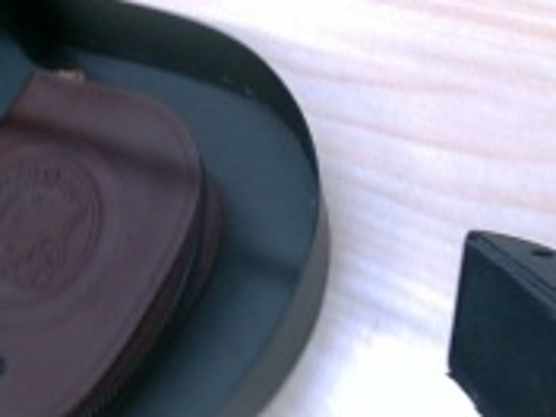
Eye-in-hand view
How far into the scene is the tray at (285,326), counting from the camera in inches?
7.1
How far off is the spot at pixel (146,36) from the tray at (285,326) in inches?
4.8
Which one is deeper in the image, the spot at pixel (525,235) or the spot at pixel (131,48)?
spot at pixel (131,48)
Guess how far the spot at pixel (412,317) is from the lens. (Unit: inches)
7.8
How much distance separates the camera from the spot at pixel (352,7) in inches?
9.9
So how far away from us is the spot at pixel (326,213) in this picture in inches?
8.5
